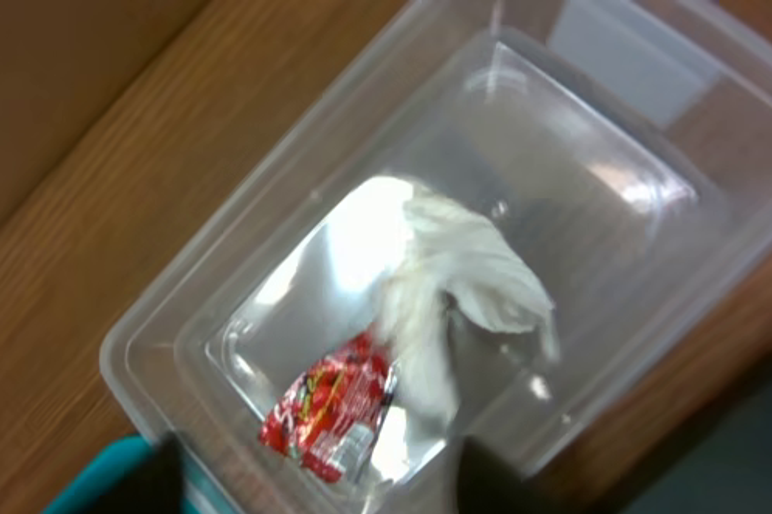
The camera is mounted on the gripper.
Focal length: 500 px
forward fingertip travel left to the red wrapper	14.9 centimeters
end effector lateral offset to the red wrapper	0.3 centimeters right
